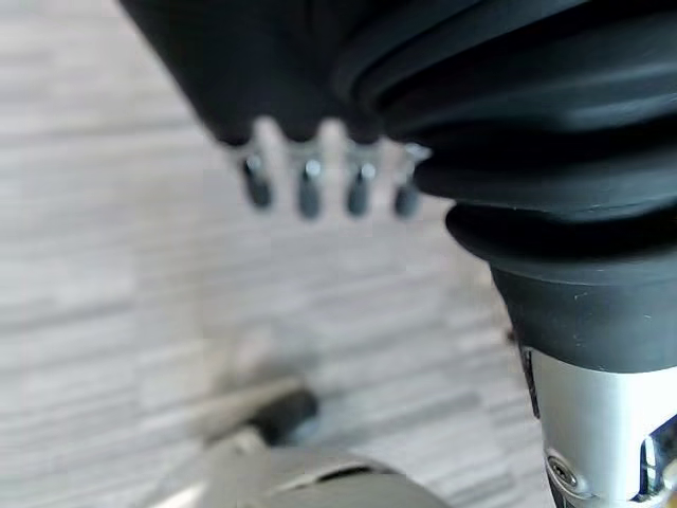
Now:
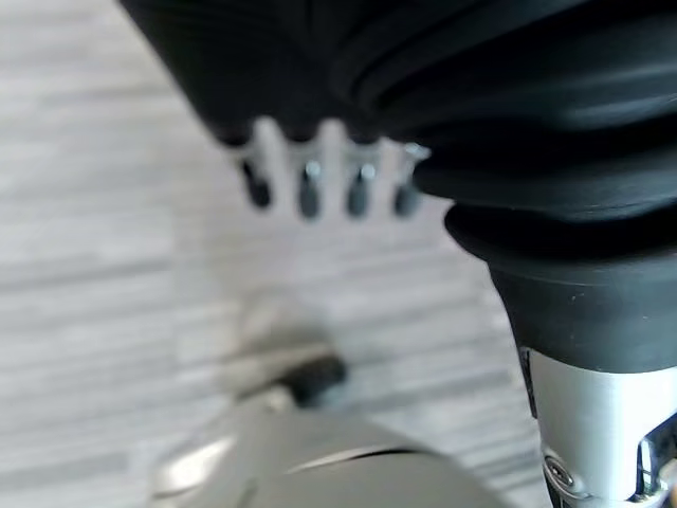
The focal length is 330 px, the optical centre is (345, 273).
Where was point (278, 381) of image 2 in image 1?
[248, 421]
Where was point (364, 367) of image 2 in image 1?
[337, 399]
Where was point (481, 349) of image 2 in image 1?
[452, 373]
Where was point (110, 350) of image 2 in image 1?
[69, 400]
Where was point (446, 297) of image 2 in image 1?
[416, 323]
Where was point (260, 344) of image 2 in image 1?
[230, 383]
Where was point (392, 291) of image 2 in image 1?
[363, 319]
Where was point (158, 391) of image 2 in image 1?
[121, 440]
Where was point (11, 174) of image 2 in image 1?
out of view
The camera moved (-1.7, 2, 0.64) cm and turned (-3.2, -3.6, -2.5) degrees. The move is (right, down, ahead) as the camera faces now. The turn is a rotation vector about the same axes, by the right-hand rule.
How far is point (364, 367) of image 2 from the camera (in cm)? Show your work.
In image 1: (337, 399)
Lens distortion: small
With the camera's turn undone = (337, 399) rotated by (3.2, 3.6, 2.5) degrees = (353, 378)
Disparity in x = 353 - 364 = -11 px
Pixels from centre = 353 - 345 = 8 px
Depth = (focal length * move right - pixels from centre * move ahead) / disparity = (330 * (-1.7) - 8 * 0.64) / (-11) = (-561 - 5.12) / (-11) = -566.12 / (-11) = 51.5 cm
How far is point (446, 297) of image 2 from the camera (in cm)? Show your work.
In image 1: (416, 323)
Lens distortion: small
With the camera's turn undone = (416, 323) rotated by (3.2, 3.6, 2.5) degrees = (436, 308)
Disparity in y = 308 - 297 = 11 px
Pixels from centre = 308 - 273 = 35 px
Depth = (focal length * move down - pixels from centre * move ahead) / disparity = (330 * 2 - 35 * 0.64) / 11 = (660 - 22.4) / 11 = 637.6 / 11 = 58.0 cm
